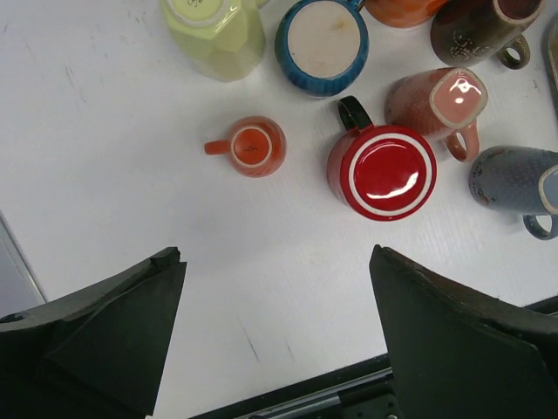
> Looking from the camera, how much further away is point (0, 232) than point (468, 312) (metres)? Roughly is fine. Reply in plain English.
Point (0, 232) is more remote from the camera than point (468, 312) by 0.32 m.
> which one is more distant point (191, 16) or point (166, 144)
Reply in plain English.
Checking point (191, 16) against point (166, 144), the farther from the camera turns out to be point (166, 144).
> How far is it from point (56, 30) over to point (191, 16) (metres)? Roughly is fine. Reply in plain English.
Going straight from point (56, 30) to point (191, 16) covers 0.21 m.
